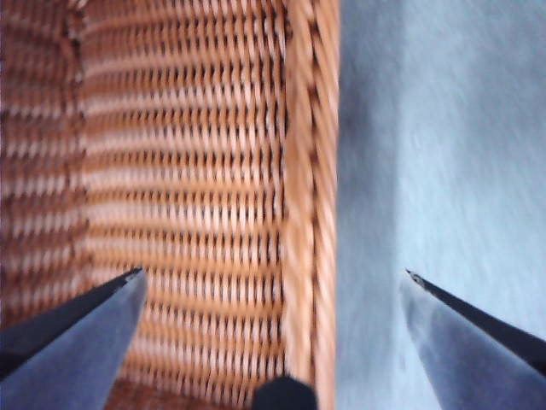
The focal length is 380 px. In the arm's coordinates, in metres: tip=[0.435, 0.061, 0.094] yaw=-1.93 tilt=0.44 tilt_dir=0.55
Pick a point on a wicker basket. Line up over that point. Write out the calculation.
Wicker basket: at (169, 125)
Where the gripper would land: (297, 263)
Offset right in the picture ≈ -0.084 m
Offset up in the picture ≈ 0.058 m
Picture right, in the arm's axes = (cos(yaw), sin(yaw)) = (cos(-1.93), sin(-1.93)) = (-0.352, -0.936)
Picture up, in the arm's axes = (-sin(yaw), cos(yaw)) = (0.936, -0.352)
Move = offset right × picture right + offset up × picture up = -0.084 × (-0.352, -0.936) + 0.058 × (0.936, -0.352) = (0.084, 0.058) m
Goal = tip + move = (0.435, 0.061) + (0.084, 0.058) = (0.519, 0.119) m
Distance to move = √(0.084² + 0.058²) = 0.102 m
Already lined up (within 0.02 m)? 0.102 ≥ 0.02, so no
